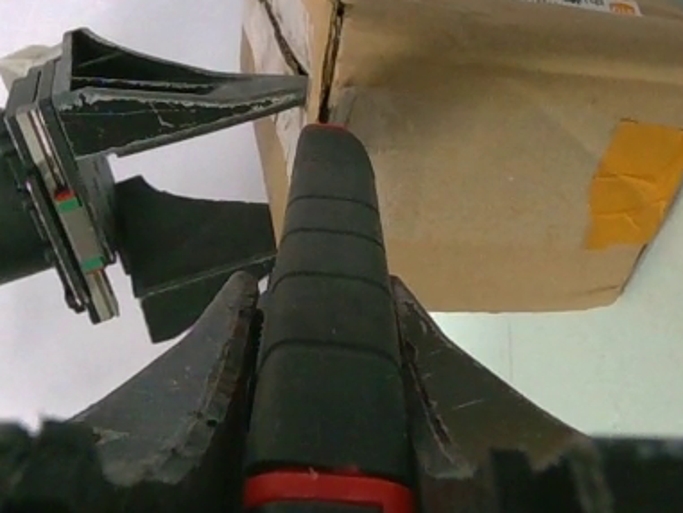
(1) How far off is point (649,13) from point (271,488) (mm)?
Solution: Approx. 195 mm
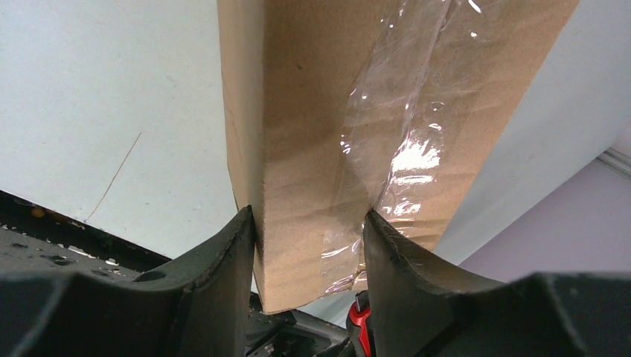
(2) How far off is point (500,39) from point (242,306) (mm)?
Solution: Approx. 116 mm
